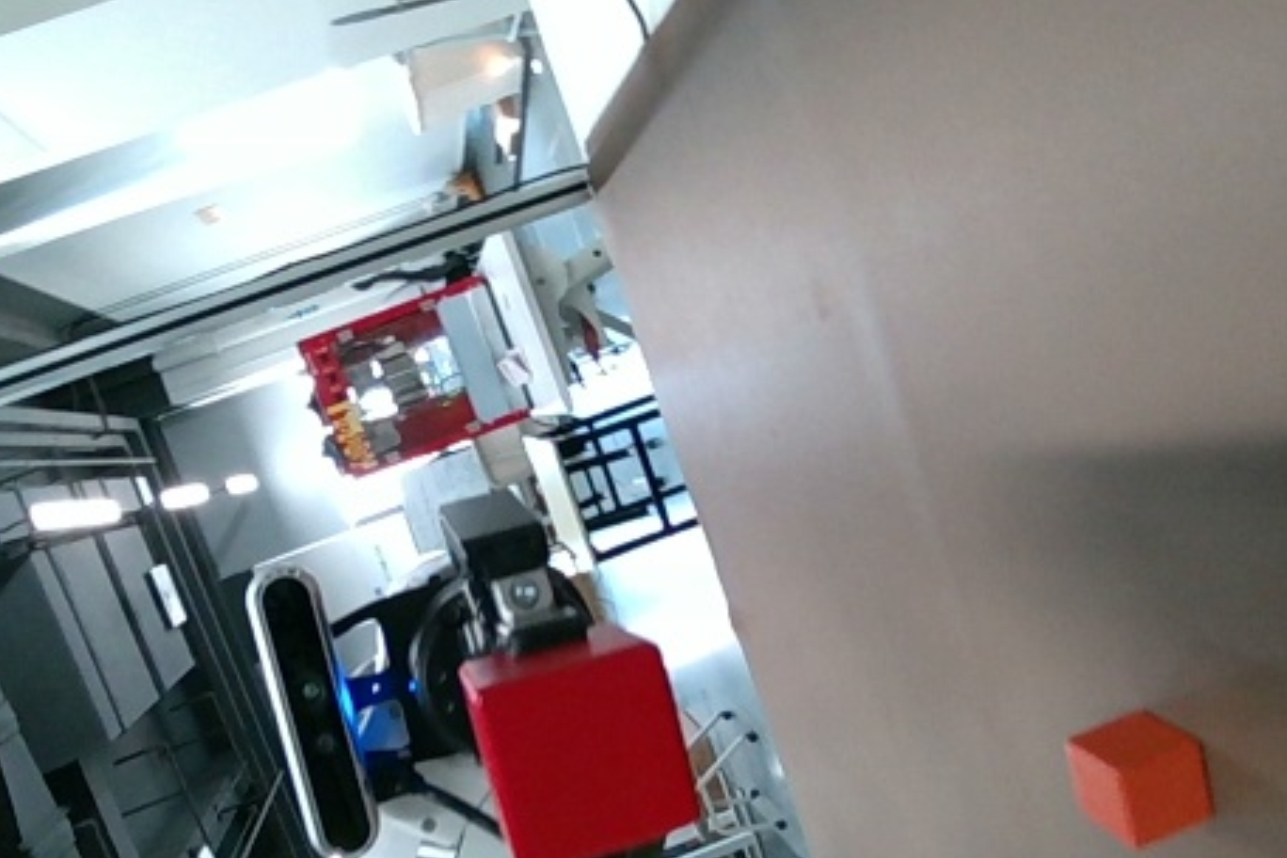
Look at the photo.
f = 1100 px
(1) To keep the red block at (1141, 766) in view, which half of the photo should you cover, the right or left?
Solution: left
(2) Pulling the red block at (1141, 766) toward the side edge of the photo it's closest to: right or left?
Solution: right
